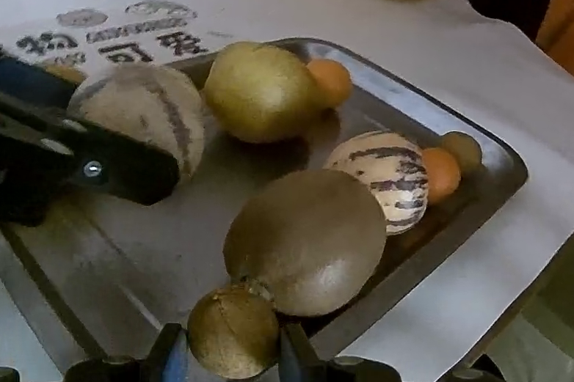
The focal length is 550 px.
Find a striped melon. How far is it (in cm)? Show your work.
Pixel: (145, 115)
Edges: (102, 76), (205, 142)
Size in pixels = sqrt((205 - 102)^2 + (142 - 76)^2) = 122 px
True size ≈ 4.2 cm
Depth = focal length * true size / size in pixels = 550 * 4.2 / 122 = 18.9 cm
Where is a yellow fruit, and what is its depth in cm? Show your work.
Pixel: (263, 93)
Edges: (228, 45), (292, 137)
Size in pixels = sqrt((292 - 228)^2 + (137 - 45)^2) = 112 px
True size ≈ 6.1 cm
Depth = focal length * true size / size in pixels = 550 * 6.1 / 112 = 30.0 cm
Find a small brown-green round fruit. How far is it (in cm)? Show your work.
Pixel: (233, 336)
Edges: (223, 287), (243, 379)
Size in pixels = sqrt((243 - 223)^2 + (379 - 287)^2) = 94 px
True size ≈ 2.5 cm
Depth = focal length * true size / size in pixels = 550 * 2.5 / 94 = 14.6 cm
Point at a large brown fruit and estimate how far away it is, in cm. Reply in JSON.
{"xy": [306, 240], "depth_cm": 19.3}
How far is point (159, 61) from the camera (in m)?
0.37
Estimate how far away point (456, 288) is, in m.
0.25
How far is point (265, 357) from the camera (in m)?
0.14
